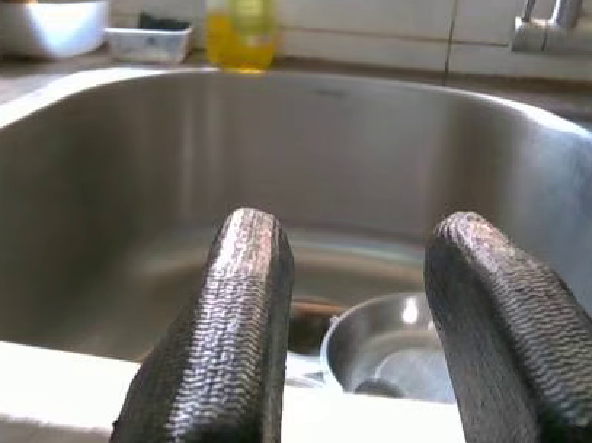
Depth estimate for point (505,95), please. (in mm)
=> ~562 millimeters
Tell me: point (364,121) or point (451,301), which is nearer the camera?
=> point (451,301)
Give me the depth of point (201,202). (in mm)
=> ~623 millimeters
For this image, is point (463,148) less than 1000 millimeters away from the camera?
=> yes
